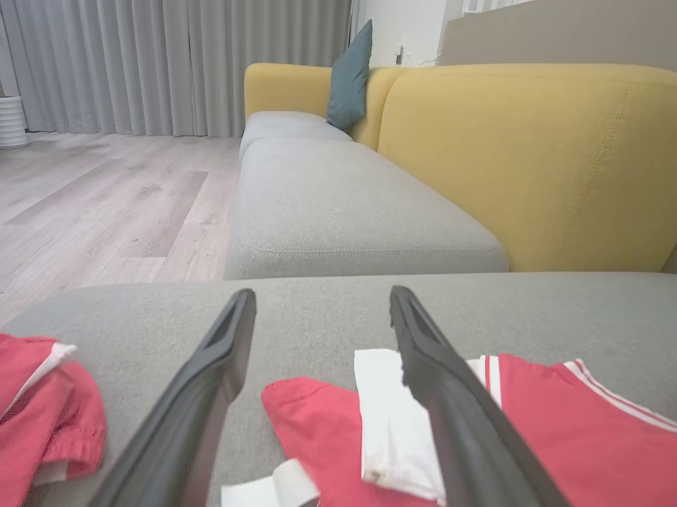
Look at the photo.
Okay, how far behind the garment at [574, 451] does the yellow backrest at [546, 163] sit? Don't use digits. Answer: forty-seven centimetres
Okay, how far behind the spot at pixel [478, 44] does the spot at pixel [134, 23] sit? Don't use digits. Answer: one hundred fifty-two centimetres
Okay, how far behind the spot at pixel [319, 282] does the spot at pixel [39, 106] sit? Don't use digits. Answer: two hundred sixty-one centimetres
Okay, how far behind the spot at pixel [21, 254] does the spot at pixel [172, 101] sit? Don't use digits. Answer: two hundred fifteen centimetres
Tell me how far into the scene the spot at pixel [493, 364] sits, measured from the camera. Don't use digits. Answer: thirty-one centimetres
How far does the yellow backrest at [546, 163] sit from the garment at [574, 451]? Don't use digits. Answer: sixty-one centimetres
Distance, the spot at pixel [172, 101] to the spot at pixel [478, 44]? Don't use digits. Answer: two hundred ninety-two centimetres
